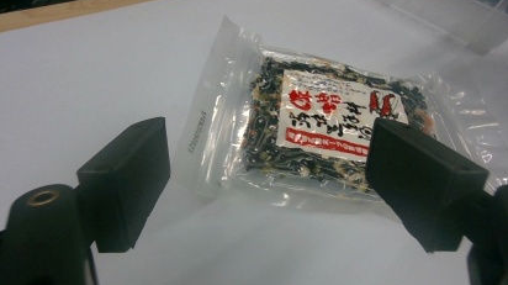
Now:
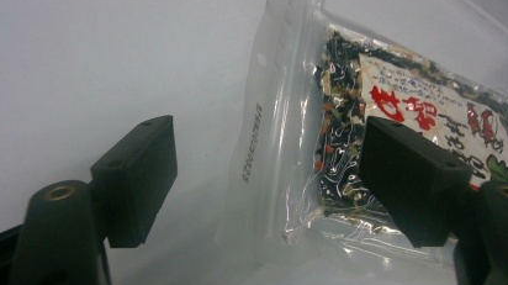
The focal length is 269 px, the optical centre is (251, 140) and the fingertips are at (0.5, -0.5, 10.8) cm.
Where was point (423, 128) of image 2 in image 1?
[325, 112]
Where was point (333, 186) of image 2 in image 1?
[251, 152]
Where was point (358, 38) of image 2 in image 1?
[285, 59]
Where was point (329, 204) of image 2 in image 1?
[249, 163]
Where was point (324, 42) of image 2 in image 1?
[259, 65]
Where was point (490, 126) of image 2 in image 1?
[389, 105]
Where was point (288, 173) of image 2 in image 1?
[222, 148]
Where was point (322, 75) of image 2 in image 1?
[253, 88]
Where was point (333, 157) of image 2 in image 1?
[255, 137]
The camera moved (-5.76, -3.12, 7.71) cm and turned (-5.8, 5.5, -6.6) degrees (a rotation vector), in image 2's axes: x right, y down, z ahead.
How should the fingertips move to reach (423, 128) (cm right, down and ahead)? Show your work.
Same point in image 1: (325, 112)
Lens distortion: small
Corrected for the turn = (325, 112) rotated by (5.8, -5.5, 6.6) degrees = (303, 92)
Disparity in x = 303 - 423 = -120 px
Pixels from centre = 303 - 251 = 52 px
Depth = (focal length * move right - pixels from centre * move ahead) / disparity = (269 * (-5.76) - 52 * 7.71) / (-120) = (-1549.44 - 400.92) / (-120) = -1950.36 / (-120) = 16.3 cm
Right of the camera = (x - centre x) * depth / focal length = (423 - 251) * 16.3 / 269 = 10.4 cm
Down from the camera = (y - centre y) * depth / focal length = (128 - 140) * 16.3 / 269 = -0.7 cm
From the fingertips = (right, down, depth) - fingertips = (10.4, -0.7, 16.3) - (0.5, -0.5, 10.8) = (9.9, -0.2, 5.5) cm
Between the fingers? no
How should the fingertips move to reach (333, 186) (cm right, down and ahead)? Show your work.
Same point in image 1: (251, 152)
Lens distortion: small
Corrected for the turn = (251, 152) rotated by (5.8, -5.5, 6.6) degrees = (225, 123)
Disparity in x = 225 - 333 = -108 px
Pixels from centre = 225 - 251 = -26 px
Depth = (focal length * move right - pixels from centre * move ahead) / disparity = (269 * (-5.76) - (-26) * 7.71) / (-108) = (-1549.44 - (-200.46)) / (-108) = -1348.98 / (-108) = 12.5 cm
Right of the camera = (x - centre x) * depth / focal length = (333 - 251) * 12.5 / 269 = 3.8 cm
Down from the camera = (y - centre y) * depth / focal length = (186 - 140) * 12.5 / 269 = 2.1 cm
From the fingertips = (right, down, depth) - fingertips = (3.8, 2.1, 12.5) - (0.5, -0.5, 10.8) = (3.3, 2.6, 1.7) cm
Between the fingers? no
